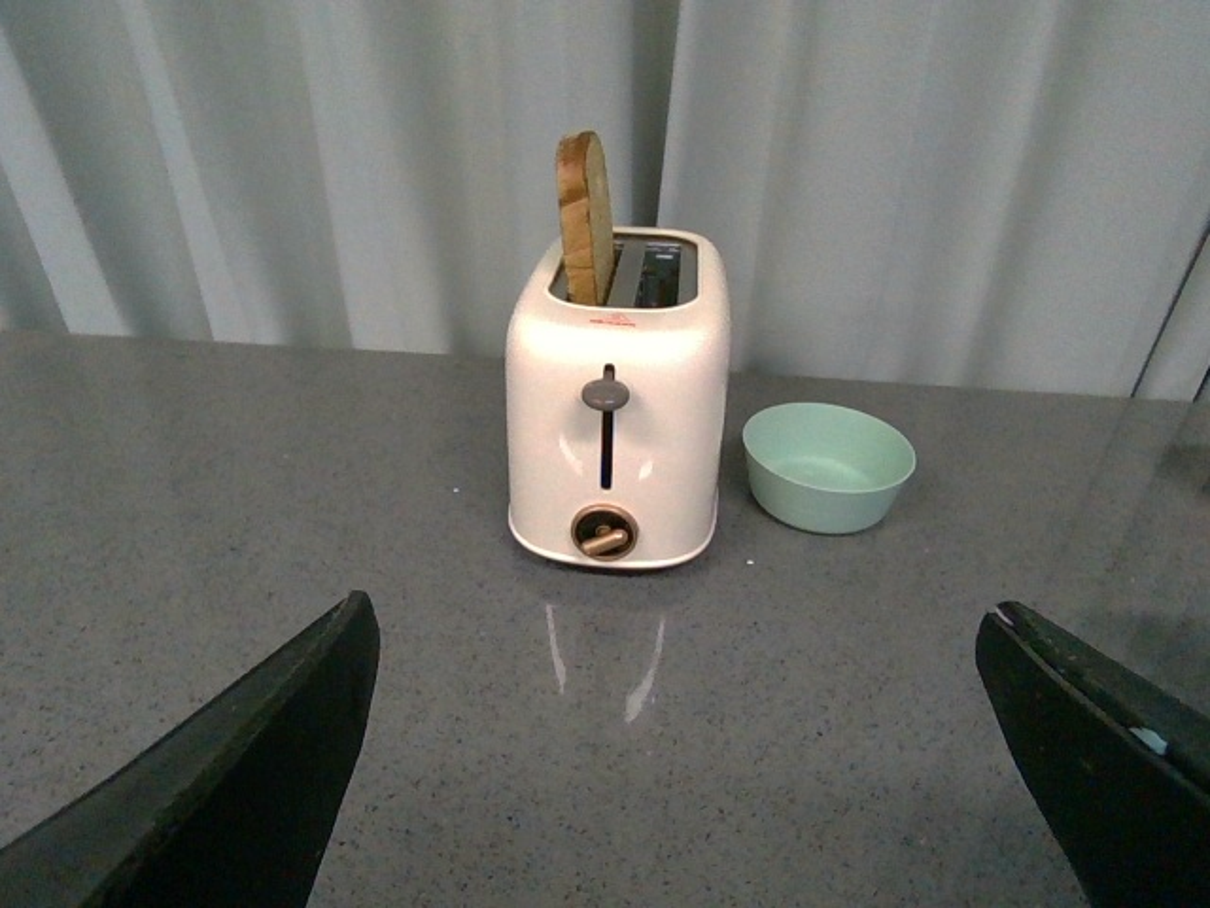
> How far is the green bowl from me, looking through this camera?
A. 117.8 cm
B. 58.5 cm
B.
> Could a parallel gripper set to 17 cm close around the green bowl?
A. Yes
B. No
A.
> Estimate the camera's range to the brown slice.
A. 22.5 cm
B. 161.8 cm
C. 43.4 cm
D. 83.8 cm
C.
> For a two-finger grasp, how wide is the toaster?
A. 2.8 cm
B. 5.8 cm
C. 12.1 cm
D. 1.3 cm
C.
